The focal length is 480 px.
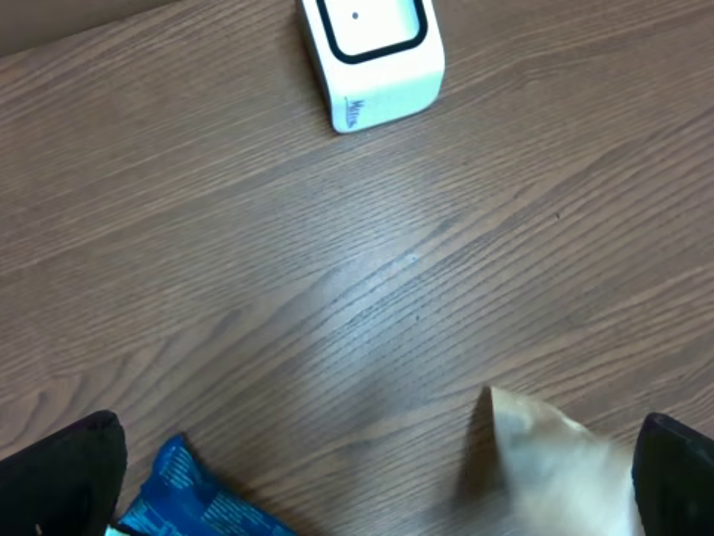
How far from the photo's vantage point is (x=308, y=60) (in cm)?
40.1

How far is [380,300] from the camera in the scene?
1.230ft

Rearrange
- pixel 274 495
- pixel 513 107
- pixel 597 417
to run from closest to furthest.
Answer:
pixel 274 495, pixel 597 417, pixel 513 107

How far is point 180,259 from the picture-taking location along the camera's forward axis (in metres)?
0.370

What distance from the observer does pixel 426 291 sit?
0.378m

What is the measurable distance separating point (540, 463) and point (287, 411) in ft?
0.625

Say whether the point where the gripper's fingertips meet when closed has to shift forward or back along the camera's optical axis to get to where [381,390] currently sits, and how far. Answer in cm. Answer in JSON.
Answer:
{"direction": "forward", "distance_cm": 26.9}

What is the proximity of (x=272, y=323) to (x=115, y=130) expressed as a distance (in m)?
0.196

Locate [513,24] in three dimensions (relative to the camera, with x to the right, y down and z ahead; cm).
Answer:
(13.8, -21.4, 41.9)

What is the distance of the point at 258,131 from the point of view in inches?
15.32

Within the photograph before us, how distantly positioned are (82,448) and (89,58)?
40.5cm

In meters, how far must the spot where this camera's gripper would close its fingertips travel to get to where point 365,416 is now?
0.277

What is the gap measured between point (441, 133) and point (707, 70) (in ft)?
0.854

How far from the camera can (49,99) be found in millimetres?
382

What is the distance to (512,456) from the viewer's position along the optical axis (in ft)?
1.175

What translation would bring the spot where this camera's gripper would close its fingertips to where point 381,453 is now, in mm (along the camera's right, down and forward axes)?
(16, 104, 263)

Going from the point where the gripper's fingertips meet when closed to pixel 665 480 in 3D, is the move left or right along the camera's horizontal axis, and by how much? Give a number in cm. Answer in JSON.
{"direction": "right", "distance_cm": 4.4}

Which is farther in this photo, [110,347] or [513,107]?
[513,107]

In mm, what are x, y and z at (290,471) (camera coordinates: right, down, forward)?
(-48, 148, 352)

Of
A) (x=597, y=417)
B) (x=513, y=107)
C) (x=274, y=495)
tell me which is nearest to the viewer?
(x=274, y=495)

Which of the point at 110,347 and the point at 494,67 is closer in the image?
the point at 110,347

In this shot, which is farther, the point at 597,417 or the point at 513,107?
the point at 513,107

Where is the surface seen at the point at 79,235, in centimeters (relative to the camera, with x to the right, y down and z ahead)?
(-20.8, -2.4, 36.8)

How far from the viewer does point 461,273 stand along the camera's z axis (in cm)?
38.2

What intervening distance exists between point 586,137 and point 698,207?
11.5 cm

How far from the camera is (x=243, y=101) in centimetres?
39.2

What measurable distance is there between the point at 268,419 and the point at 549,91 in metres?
0.355
